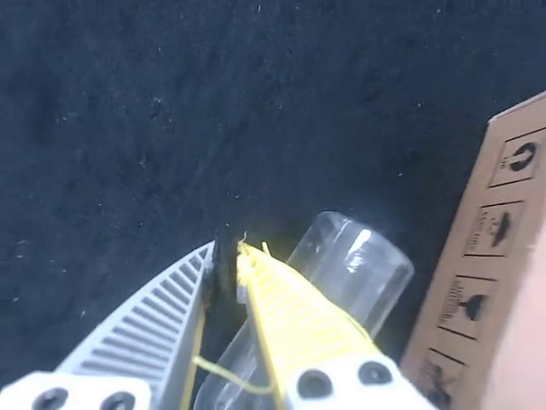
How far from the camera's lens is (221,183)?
0.167m

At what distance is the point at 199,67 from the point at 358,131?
7.8cm

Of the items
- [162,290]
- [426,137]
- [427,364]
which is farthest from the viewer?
[426,137]

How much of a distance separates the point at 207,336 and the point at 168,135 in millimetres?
85

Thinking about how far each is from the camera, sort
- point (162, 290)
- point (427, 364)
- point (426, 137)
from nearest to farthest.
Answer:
point (162, 290) → point (427, 364) → point (426, 137)

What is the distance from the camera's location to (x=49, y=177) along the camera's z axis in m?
0.158

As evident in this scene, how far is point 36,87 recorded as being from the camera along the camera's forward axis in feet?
0.528

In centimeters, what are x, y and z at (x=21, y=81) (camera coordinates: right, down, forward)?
(-10.0, -4.9, 16.1)

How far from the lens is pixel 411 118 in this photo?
0.601 feet

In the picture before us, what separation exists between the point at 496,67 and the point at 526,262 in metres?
0.114

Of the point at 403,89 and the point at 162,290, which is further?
the point at 403,89

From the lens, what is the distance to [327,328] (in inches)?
3.67

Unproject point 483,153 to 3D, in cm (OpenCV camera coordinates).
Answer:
(10.0, -2.1, 17.8)

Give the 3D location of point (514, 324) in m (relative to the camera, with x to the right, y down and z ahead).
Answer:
(0.077, 0.038, 0.119)

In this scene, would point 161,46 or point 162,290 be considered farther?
point 161,46

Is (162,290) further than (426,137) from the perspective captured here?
No

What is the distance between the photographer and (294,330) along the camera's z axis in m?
0.095

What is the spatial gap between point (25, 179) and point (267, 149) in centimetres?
10.0

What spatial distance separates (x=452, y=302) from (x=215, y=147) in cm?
11.4

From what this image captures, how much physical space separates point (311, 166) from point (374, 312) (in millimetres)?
68

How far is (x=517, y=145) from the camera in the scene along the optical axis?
0.507 feet

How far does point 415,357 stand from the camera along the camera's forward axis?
15.9cm

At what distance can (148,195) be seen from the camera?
162 millimetres
